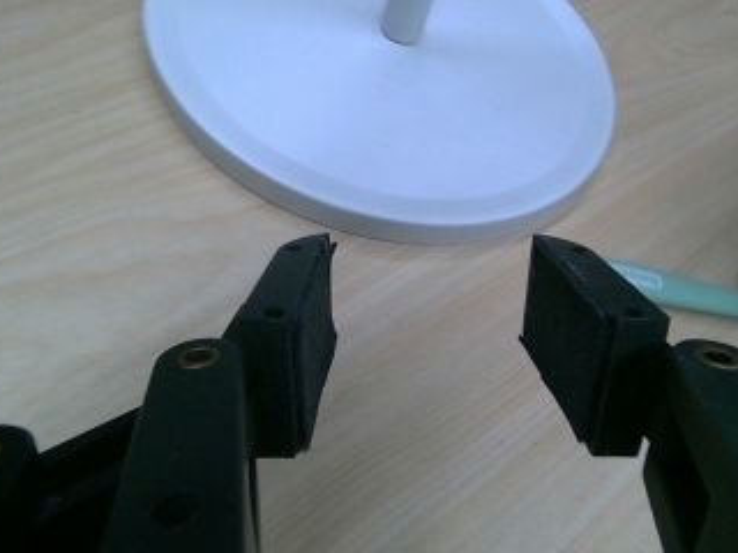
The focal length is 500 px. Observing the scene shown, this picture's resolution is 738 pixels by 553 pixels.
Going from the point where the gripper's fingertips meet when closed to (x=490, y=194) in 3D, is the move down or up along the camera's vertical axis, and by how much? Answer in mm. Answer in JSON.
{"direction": "up", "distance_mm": 33}

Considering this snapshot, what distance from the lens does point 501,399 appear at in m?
0.162

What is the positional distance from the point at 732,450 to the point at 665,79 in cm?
27.6

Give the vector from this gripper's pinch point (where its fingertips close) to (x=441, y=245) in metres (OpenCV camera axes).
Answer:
(0.011, -0.014, 0.075)

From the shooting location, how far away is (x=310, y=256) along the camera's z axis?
0.330ft

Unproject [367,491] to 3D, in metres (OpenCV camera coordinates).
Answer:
(0.000, 0.061, 0.142)

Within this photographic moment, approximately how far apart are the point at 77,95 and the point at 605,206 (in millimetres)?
213

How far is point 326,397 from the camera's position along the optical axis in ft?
0.499

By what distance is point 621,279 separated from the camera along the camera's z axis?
8.7 centimetres

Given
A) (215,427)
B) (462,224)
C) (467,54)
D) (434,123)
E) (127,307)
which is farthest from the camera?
(467,54)

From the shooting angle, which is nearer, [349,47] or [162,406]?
[162,406]

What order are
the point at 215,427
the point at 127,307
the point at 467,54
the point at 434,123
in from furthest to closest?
1. the point at 467,54
2. the point at 434,123
3. the point at 127,307
4. the point at 215,427

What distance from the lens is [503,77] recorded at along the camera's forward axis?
223 mm

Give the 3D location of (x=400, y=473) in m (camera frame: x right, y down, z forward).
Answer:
(0.009, 0.058, 0.145)

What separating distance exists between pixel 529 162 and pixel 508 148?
1.0 centimetres

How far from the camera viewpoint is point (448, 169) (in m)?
0.191

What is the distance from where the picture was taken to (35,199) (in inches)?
6.52

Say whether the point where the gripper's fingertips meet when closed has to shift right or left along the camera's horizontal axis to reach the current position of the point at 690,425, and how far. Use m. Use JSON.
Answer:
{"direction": "right", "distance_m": 0.026}

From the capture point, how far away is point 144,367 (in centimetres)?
14.7

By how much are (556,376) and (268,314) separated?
0.055 metres

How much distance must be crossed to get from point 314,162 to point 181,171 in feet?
0.155

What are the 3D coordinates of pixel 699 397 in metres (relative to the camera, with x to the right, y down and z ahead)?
(0.043, 0.016, 0.063)

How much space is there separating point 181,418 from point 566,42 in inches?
10.04

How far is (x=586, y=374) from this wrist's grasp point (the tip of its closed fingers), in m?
0.038

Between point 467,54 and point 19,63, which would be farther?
point 467,54

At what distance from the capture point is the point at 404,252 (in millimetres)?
181

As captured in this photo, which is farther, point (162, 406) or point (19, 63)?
point (19, 63)
